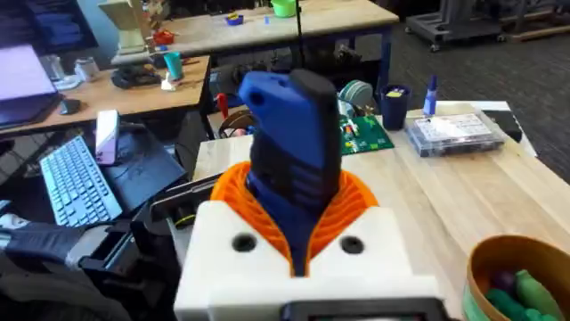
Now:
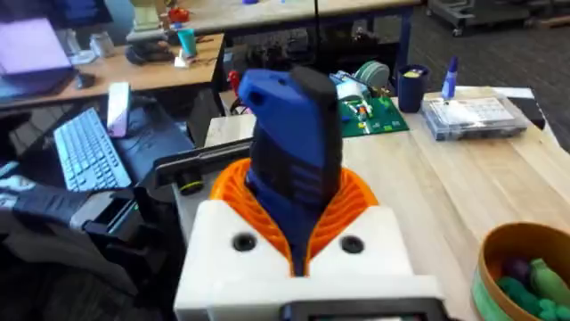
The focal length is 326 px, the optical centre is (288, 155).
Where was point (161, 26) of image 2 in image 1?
[146, 49]
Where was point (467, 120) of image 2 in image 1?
[448, 136]
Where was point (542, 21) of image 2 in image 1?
[514, 36]
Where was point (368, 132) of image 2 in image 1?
[355, 151]
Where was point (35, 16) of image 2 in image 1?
[18, 43]
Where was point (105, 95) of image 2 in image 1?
[92, 121]
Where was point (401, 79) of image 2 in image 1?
[384, 99]
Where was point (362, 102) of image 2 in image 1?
[347, 122]
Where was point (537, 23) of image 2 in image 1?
[509, 37]
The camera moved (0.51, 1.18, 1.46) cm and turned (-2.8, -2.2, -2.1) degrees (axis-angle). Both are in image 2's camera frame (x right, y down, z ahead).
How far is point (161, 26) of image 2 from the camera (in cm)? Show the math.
In image 1: (146, 49)
Lens distortion: small
Without the rotation = (146, 49) rotated by (2.8, 2.2, 2.1) degrees = (163, 28)
Disparity in x = 163 - 161 = 2 px, too small to triangulate
Depth by eye: about 209.8 cm
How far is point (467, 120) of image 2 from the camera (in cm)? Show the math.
In image 1: (448, 136)
Lens distortion: small
Without the rotation = (448, 136) rotated by (2.8, 2.2, 2.1) degrees = (465, 126)
Disparity in y = 126 - 120 = 6 px, too small to triangulate
Depth by eye: about 72.2 cm
